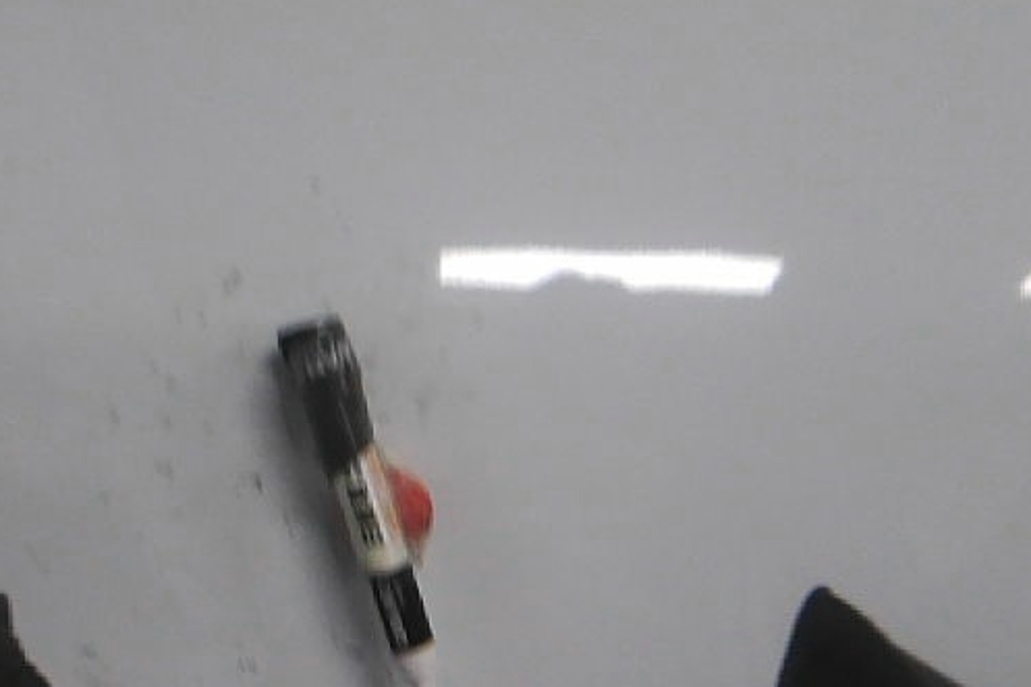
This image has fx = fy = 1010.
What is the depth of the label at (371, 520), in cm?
30.6
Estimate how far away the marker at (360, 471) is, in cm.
31.5
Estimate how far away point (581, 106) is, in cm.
32.3
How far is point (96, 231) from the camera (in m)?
0.323
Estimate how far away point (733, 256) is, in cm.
33.0
